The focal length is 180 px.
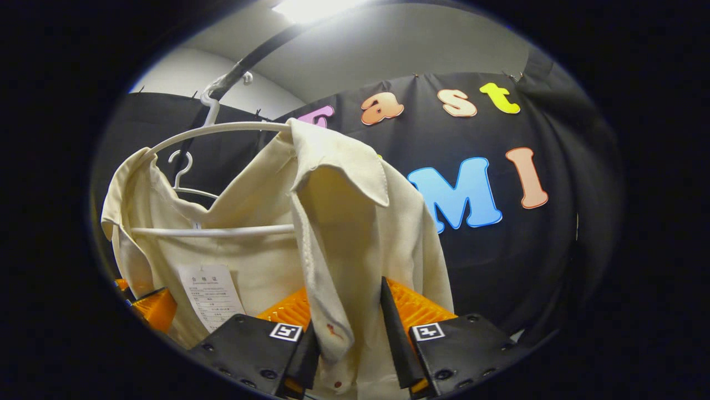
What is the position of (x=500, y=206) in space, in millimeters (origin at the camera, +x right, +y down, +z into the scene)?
(548, 12, 518)

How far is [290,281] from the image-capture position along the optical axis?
12.5cm

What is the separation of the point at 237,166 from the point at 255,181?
1.093 metres

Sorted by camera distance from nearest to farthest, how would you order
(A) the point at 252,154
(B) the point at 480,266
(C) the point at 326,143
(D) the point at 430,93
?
(C) the point at 326,143 < (B) the point at 480,266 < (D) the point at 430,93 < (A) the point at 252,154

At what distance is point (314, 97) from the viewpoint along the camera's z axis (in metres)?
2.193

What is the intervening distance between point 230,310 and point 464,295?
0.729 meters

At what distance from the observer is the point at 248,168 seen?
11.4 centimetres

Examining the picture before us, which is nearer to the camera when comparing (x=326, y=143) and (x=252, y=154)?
(x=326, y=143)

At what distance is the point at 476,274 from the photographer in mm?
510

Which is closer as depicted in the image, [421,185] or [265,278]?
[265,278]

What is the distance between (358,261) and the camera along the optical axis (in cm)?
12.2

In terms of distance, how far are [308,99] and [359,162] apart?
2876mm

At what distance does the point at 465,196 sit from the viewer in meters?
0.583

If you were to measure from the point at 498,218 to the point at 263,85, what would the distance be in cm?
280.2

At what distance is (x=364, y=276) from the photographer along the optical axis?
0.389ft

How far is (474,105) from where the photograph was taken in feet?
1.995

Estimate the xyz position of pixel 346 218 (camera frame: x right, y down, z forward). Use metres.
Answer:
(-0.007, 0.011, 0.123)
